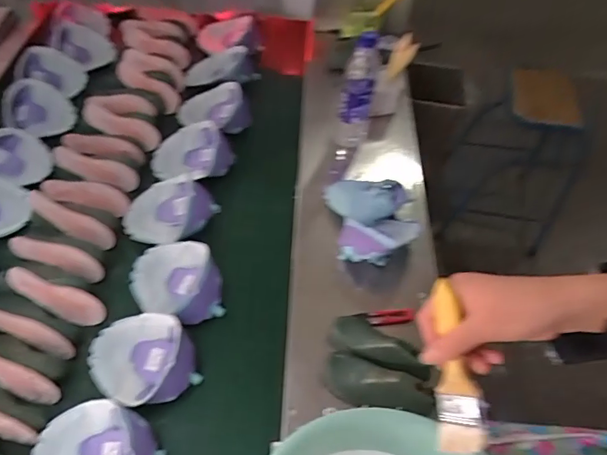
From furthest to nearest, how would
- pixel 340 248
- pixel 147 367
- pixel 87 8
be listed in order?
1. pixel 87 8
2. pixel 340 248
3. pixel 147 367

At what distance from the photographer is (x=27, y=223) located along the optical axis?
0.818 meters

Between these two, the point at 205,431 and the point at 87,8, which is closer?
the point at 205,431

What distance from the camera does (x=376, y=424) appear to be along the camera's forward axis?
0.547 metres

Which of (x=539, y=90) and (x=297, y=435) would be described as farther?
(x=539, y=90)

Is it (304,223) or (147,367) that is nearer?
(147,367)

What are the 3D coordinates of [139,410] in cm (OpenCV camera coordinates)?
(-24.2, 27.0, 62.8)

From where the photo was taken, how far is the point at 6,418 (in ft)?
1.812

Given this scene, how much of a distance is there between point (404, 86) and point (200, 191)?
53.6 cm

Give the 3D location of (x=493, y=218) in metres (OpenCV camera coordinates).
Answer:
(0.682, -0.021, 1.867)

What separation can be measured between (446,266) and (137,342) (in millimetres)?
1344

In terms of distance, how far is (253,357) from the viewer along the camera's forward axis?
0.753 meters

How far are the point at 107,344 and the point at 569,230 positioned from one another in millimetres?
1888

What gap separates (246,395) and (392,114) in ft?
2.369

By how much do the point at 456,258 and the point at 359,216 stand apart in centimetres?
103.8

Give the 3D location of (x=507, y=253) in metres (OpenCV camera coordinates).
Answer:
(0.726, 0.106, 1.836)

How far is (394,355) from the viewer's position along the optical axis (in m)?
0.677

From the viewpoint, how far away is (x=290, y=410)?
656 millimetres

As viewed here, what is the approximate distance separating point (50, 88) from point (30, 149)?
15.8cm

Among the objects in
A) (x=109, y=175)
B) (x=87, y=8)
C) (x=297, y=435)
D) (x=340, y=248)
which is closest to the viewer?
(x=297, y=435)

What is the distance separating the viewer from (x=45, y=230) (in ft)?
2.642

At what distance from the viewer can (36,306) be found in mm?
725

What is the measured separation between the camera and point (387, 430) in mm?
548
